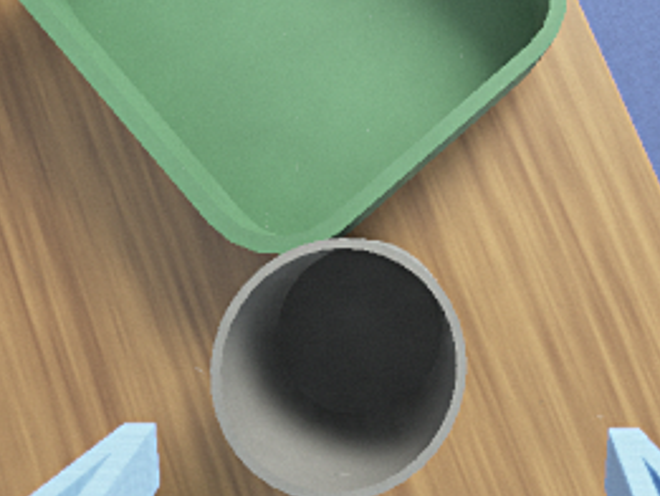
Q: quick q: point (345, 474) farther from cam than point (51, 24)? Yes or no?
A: no
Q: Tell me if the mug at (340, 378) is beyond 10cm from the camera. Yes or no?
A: yes
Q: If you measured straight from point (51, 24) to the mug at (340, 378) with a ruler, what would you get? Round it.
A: 19cm
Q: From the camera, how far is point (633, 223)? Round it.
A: 31cm
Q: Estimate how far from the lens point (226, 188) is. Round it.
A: 33cm
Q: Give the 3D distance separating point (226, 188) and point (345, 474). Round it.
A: 14cm
